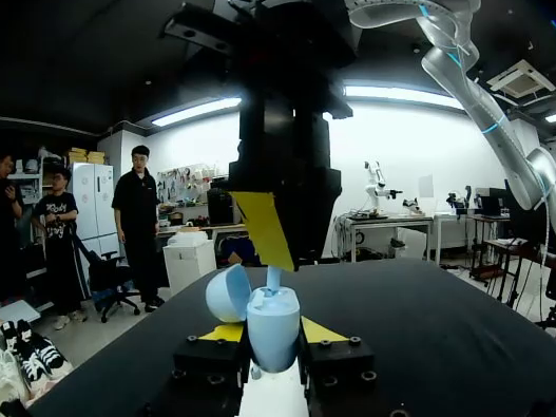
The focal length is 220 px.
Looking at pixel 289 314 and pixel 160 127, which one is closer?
pixel 289 314

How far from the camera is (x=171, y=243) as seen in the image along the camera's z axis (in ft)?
7.032

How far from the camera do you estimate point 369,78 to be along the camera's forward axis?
254.0 centimetres

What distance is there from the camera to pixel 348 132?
3.004 m

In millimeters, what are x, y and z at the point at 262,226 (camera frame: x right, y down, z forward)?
(-6, 7, 88)

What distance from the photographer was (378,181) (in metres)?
2.623

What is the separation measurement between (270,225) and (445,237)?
12.931 feet

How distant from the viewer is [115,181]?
2888 mm

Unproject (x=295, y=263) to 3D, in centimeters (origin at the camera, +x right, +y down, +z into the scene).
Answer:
(0.7, 2.2, 8.9)

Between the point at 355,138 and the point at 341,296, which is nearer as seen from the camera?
the point at 341,296

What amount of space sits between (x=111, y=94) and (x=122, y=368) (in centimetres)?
429.3

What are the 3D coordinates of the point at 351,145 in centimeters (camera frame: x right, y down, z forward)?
(104.8, -92.7, 299.2)

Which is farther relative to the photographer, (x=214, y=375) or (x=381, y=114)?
(x=381, y=114)

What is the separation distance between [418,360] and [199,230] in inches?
105.85

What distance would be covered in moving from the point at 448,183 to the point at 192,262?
3716mm

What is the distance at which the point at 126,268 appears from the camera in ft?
6.436

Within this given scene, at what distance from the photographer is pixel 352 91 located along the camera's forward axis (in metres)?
2.715

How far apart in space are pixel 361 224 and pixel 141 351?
208.7 cm

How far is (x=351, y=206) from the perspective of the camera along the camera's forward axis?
297.6 centimetres

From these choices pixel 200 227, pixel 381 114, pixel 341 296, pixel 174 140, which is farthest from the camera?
pixel 174 140

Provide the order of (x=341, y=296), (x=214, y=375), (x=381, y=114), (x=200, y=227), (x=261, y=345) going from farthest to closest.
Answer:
(x=381, y=114) > (x=200, y=227) > (x=341, y=296) > (x=261, y=345) > (x=214, y=375)

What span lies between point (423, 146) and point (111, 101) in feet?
17.076

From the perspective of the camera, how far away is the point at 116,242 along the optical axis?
2760mm
